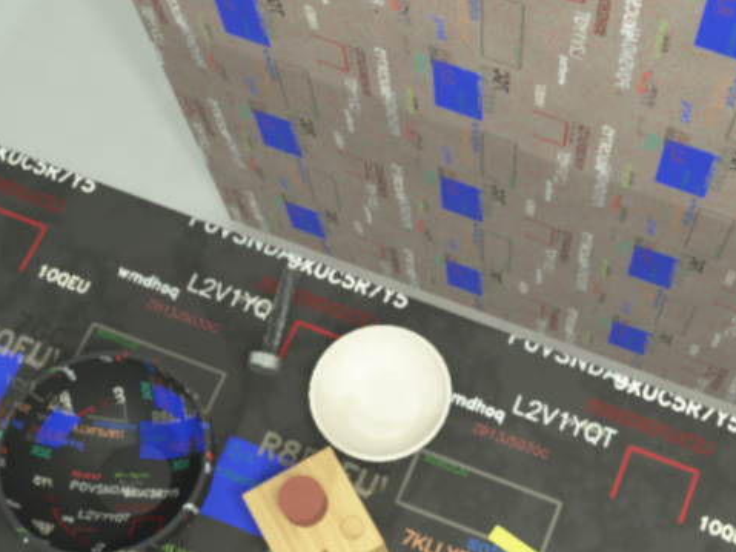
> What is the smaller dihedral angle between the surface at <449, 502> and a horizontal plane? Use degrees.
0°
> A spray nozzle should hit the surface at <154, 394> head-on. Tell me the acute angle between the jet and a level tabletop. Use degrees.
30°
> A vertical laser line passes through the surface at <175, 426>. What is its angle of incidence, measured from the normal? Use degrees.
46°
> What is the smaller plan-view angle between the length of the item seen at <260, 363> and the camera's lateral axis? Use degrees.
76°
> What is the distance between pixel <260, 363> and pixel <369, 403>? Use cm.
10 cm
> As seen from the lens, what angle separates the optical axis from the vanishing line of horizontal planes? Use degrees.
66°
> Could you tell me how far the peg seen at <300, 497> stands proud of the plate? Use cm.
3 cm
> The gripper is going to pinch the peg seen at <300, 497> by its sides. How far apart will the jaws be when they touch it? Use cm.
4 cm
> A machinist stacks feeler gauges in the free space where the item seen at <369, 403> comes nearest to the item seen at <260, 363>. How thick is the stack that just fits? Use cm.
4 cm
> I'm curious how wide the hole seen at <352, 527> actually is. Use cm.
2 cm
